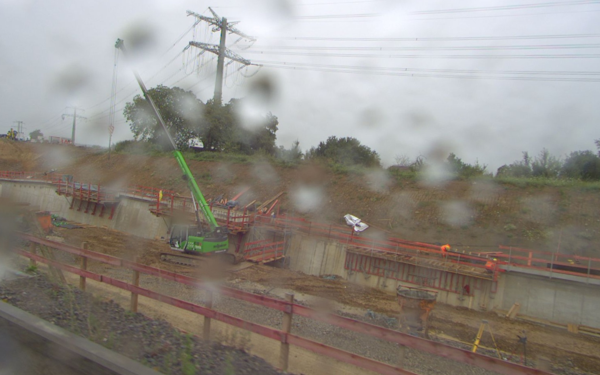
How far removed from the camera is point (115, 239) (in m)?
33.0

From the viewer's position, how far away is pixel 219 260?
2871 centimetres

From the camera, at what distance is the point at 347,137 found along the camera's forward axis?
236 feet

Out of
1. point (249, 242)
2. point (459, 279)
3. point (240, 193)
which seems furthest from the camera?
point (240, 193)

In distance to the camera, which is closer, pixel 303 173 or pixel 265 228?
pixel 265 228

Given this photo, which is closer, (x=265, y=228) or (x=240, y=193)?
(x=265, y=228)

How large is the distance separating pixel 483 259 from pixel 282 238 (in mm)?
15471

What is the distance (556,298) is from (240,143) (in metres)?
56.3

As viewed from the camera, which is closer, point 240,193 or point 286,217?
point 286,217

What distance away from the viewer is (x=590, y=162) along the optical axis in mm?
46123

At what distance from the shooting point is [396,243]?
28.6 metres

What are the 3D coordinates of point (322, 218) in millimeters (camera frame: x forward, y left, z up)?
(36030, -1892, -2735)

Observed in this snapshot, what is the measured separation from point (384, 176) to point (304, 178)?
8574 millimetres

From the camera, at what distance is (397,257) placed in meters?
28.7

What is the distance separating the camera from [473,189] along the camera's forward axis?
35553 mm

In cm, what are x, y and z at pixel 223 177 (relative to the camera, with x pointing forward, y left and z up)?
(4826, 948, 114)

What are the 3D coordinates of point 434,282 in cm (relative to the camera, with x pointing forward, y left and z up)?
(2792, -913, -625)

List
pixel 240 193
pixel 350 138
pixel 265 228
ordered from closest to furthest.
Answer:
1. pixel 265 228
2. pixel 240 193
3. pixel 350 138

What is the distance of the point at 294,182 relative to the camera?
4368cm

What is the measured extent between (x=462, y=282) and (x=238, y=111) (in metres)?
60.1

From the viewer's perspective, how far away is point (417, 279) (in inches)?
1120

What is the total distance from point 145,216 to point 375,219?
2527 cm

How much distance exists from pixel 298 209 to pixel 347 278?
9.52 metres
